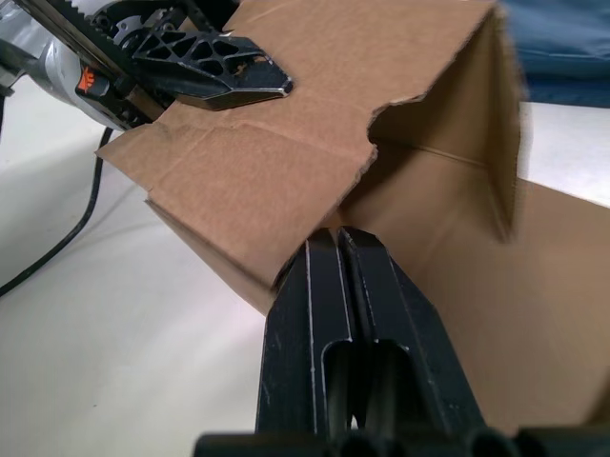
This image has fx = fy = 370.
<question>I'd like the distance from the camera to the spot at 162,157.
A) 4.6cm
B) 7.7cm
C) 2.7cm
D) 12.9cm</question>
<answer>D</answer>
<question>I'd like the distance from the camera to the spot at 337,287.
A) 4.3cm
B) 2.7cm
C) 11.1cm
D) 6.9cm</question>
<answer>D</answer>
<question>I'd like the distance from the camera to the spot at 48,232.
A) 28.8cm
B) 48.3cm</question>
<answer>A</answer>
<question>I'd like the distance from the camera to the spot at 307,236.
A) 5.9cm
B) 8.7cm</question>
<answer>B</answer>
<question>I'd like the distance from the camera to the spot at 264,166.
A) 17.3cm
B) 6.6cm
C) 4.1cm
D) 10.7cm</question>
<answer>D</answer>
